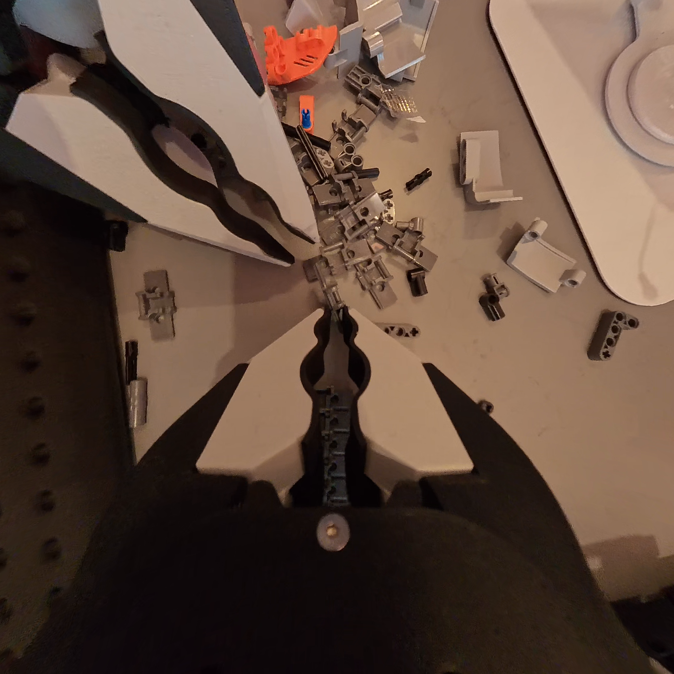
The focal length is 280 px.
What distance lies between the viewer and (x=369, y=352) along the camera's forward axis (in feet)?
0.327

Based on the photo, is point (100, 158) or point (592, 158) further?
point (592, 158)

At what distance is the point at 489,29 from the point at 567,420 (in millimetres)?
248

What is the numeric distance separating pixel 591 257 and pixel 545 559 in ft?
0.632

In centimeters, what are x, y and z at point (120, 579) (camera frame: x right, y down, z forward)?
(-3.5, 4.0, 4.6)

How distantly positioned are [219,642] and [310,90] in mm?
233

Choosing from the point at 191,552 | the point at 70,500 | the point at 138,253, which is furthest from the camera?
the point at 138,253

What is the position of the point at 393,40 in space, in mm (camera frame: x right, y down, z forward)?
(33, -176, 167)

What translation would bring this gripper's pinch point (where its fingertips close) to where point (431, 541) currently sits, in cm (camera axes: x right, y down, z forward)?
(1.6, 5.0, -10.4)

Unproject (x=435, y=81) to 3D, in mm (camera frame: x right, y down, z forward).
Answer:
(61, -159, 176)

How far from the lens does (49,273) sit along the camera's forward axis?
137 mm

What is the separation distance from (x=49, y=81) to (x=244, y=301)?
0.101 m

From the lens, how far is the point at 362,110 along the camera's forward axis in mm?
169

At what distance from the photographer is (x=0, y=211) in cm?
13.6

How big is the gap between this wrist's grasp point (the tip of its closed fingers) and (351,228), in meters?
0.050

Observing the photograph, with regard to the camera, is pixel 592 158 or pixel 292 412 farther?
pixel 592 158

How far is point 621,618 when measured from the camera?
0.475 feet

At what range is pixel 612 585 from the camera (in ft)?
0.522

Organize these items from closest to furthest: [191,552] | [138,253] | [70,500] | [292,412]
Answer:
1. [191,552]
2. [292,412]
3. [70,500]
4. [138,253]

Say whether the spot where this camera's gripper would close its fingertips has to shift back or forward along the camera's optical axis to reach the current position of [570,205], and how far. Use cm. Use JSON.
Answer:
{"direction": "forward", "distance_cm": 1.9}

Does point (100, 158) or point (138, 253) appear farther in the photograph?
point (138, 253)

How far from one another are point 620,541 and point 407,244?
209 mm

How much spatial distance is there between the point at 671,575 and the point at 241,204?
0.326 metres

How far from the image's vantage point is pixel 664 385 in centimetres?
16.9

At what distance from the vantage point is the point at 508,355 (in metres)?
0.167

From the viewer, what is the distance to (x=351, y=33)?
0.151m

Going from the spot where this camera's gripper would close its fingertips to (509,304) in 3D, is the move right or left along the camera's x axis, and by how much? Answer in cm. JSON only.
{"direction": "right", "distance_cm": 10.3}
